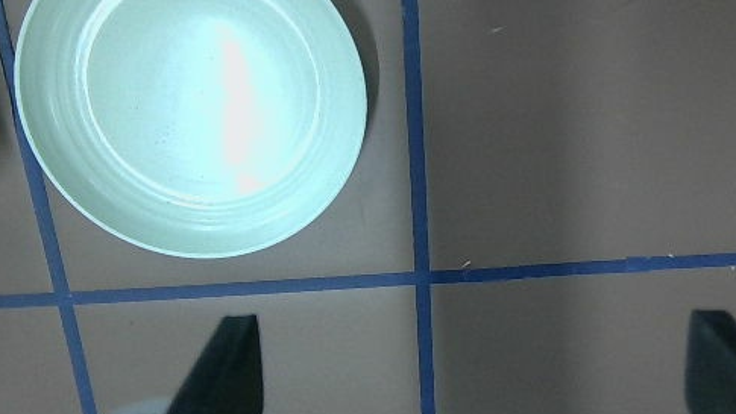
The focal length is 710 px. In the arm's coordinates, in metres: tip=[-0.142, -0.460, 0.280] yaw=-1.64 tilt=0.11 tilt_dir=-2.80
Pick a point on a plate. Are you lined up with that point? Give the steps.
Plate: at (191, 82)
Going straight down, the gripper lands at: (429, 75)
Error right in the image ≈ -0.141 m
Error up in the image ≈ 0.001 m
Image right, in the arm's axes = (cos(yaw), sin(yaw)) = (cos(-1.64), sin(-1.64)) = (-0.069, -0.998)
Image up, in the arm's axes = (-sin(yaw), cos(yaw)) = (0.998, -0.069)
Move = error right × image right + error up × image up = -0.141 × (-0.069, -0.998) + 0.001 × (0.998, -0.069) = (0.011, 0.141) m
New position = tip + move = (-0.142, -0.460) + (0.011, 0.141) = (-0.131, -0.319) m
Length of the move = √(0.011² + 0.141²) = 0.141 m
Lined up (within 0.02 m)? 0.141 ≥ 0.02, so no
